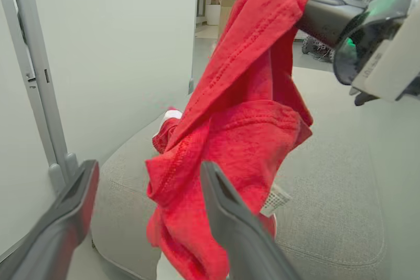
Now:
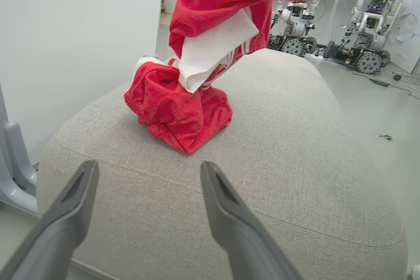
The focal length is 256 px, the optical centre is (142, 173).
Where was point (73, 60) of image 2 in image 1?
[117, 97]
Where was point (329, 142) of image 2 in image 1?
[328, 171]
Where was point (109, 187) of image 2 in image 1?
[140, 210]
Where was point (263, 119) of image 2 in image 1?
hidden
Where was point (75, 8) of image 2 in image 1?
[118, 57]
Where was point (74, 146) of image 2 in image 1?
[115, 178]
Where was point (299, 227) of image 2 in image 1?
[284, 246]
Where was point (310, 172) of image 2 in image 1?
[301, 200]
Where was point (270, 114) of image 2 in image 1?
hidden
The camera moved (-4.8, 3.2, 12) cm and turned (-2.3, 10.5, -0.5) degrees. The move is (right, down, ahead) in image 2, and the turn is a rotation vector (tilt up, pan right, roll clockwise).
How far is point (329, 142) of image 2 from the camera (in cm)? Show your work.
Match in image 1: (328, 171)
Lens distortion: small
With the camera's turn undone = (328, 171) rotated by (2.3, -10.5, 0.5) degrees = (264, 163)
Parallax in x = 264 − 329 = -65 px
Pixels from centre = 264 − 142 = 122 px
Depth = (focal length × move right − pixels from centre × move ahead) / parallax = (256 × (-4.8) − 122 × 12) / (-65) = (-1228.8 − 1464) / (-65) = -2692.8 / (-65) = 41.4 cm
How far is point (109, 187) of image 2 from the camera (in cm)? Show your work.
Match in image 1: (140, 210)
Lens distortion: small
With the camera's turn undone = (140, 210) rotated by (2.3, -10.5, 0.5) degrees = (92, 200)
Parallax in x = 92 − 109 = -17 px
Pixels from centre = 92 − 142 = -50 px
Depth = (focal length × move right − pixels from centre × move ahead) / parallax = (256 × (-4.8) − (-50) × 12) / (-17) = (-1228.8 − (-600)) / (-17) = -628.8 / (-17) = 37.0 cm
